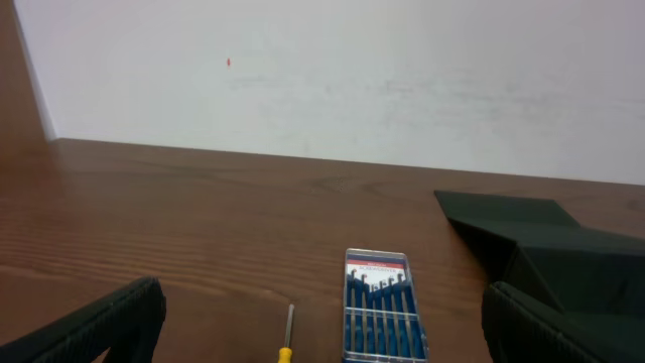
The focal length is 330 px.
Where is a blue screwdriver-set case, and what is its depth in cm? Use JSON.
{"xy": [384, 333], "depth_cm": 28.0}
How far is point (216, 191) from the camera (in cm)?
50.8
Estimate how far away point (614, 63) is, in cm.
51.3
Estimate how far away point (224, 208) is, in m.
0.466
